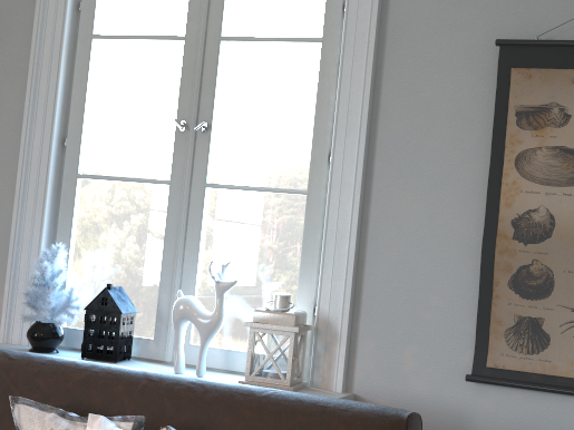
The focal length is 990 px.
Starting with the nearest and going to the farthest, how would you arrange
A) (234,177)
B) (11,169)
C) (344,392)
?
(344,392) < (234,177) < (11,169)

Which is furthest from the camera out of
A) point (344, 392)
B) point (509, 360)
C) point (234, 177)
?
point (234, 177)

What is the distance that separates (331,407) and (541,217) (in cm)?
94

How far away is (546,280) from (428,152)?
593mm

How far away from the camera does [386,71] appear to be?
3439mm

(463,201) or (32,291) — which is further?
(32,291)

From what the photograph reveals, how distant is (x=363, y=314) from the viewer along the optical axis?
341cm

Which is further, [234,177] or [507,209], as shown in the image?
[234,177]

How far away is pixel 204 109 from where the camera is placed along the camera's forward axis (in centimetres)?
375

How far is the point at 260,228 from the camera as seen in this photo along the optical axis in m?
3.63

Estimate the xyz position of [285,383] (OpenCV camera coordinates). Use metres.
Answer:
(0.00, 0.57, 3.32)

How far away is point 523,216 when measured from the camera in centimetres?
318

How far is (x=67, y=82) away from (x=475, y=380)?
2.00m

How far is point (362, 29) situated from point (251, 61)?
47 centimetres

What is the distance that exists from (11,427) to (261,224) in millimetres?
1105

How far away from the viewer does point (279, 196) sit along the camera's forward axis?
142 inches

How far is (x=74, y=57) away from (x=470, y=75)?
164 centimetres

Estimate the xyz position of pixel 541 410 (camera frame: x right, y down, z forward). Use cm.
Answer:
(82, 63, 315)

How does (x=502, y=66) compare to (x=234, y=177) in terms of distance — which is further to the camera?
(x=234, y=177)

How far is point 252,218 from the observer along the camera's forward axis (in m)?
3.65

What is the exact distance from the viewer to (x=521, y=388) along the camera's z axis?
3145 mm

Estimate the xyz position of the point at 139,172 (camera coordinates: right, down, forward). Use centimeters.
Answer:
(-57, -17, 384)

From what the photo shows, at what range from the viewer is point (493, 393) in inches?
127
